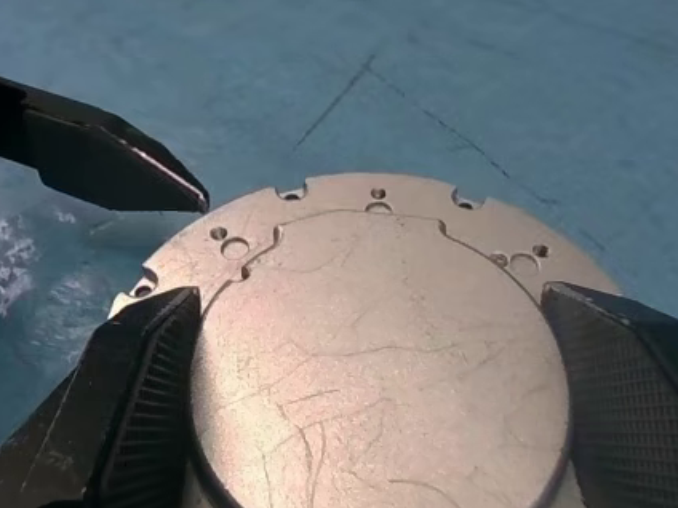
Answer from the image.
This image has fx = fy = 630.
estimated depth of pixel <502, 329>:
9.9 cm.
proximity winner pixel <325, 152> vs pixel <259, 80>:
Pixel <325, 152>.
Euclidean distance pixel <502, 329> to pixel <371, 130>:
13.5 cm.
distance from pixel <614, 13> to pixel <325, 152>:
13.8 cm.
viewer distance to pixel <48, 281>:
17.6 cm.
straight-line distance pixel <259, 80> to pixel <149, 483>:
19.9 cm.
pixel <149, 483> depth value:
7.4 cm.
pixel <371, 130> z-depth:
22.2 cm.
